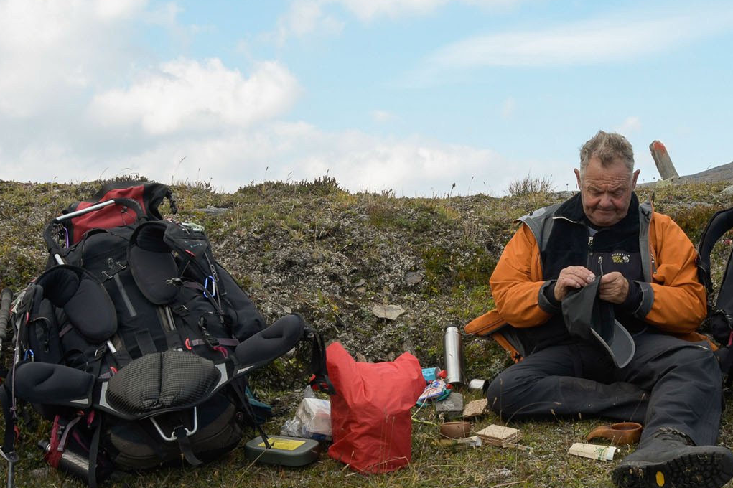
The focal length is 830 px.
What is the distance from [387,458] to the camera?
17.7 ft

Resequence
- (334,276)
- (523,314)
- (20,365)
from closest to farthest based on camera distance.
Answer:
(20,365), (523,314), (334,276)

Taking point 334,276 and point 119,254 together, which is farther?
point 334,276

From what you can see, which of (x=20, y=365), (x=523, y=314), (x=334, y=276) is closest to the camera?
(x=20, y=365)

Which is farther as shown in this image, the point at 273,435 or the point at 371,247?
the point at 371,247

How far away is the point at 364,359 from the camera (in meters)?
7.52

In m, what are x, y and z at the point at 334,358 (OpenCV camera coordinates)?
(-0.20, 0.78, 5.67)

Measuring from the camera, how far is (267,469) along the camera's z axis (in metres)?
5.65

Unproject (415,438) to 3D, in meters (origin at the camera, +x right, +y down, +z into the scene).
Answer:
(0.36, 1.41, 5.94)

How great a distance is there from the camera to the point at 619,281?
596 cm

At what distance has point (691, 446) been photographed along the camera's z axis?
4.57 m

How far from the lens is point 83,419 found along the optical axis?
5666 millimetres

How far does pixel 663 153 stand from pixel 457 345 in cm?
916

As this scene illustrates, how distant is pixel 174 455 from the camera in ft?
18.5

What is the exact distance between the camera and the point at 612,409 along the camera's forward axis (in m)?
5.96

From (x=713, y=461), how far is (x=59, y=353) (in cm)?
426

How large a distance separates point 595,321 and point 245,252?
151 inches

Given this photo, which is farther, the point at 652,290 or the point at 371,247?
the point at 371,247

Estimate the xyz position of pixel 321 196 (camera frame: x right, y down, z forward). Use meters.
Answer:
(-0.55, -0.62, 11.09)

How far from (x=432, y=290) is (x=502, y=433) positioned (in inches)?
112

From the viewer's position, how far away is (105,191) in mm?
6860

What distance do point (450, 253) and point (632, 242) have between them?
2.61m

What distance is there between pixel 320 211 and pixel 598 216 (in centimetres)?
394
